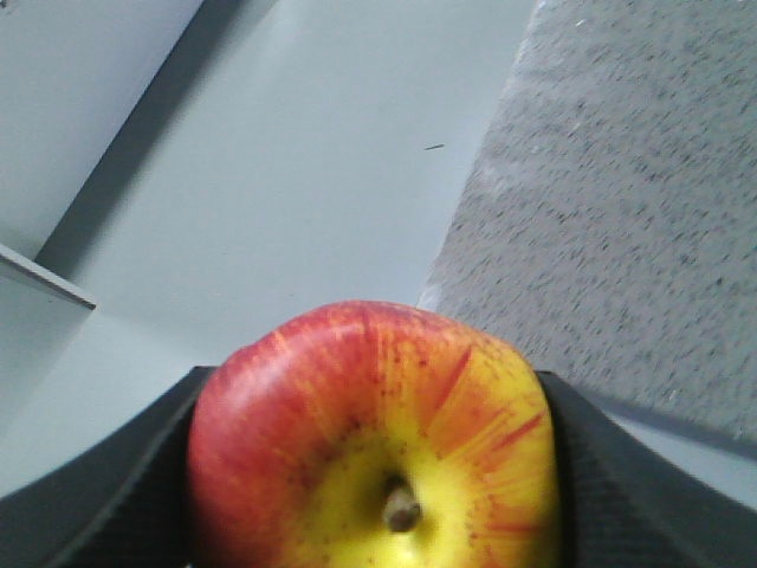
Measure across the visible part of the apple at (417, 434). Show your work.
True size ≈ 5.7 cm
Edges: (189, 434), (552, 434)
Size in the image = 552 − 189 = 363 px
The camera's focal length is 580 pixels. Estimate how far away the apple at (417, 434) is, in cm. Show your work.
Distance = focal length × true size ÷ size in the image = 580 × 5.7 ÷ 363 = 9.1 cm
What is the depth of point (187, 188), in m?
1.62
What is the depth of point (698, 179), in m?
0.31
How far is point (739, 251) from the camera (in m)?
0.29
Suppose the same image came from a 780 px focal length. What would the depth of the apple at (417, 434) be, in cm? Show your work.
Distance = focal length × true size ÷ size in the image = 780 × 5.7 ÷ 363 = 12.2 cm
